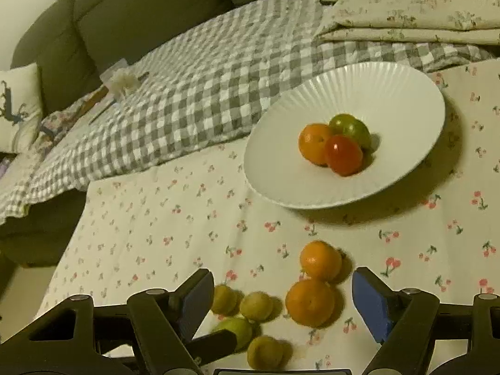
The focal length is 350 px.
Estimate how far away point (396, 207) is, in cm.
29.1
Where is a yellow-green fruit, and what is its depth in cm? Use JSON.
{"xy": [263, 352], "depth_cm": 23.7}
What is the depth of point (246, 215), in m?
0.368
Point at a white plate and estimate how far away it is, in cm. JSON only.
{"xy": [401, 105], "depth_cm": 34.3}
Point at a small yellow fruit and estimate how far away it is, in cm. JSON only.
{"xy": [224, 297], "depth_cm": 29.0}
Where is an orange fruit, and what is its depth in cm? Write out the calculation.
Pixel: (310, 299)
Endpoints: (285, 303), (335, 303)
Span in pixels = 335 − 285 = 50 px
Actual span ≈ 3.7 cm
Distance = focal length × actual span ÷ span in pixels = 350 × 3.7 ÷ 50 = 25.9 cm
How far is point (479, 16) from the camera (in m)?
0.330
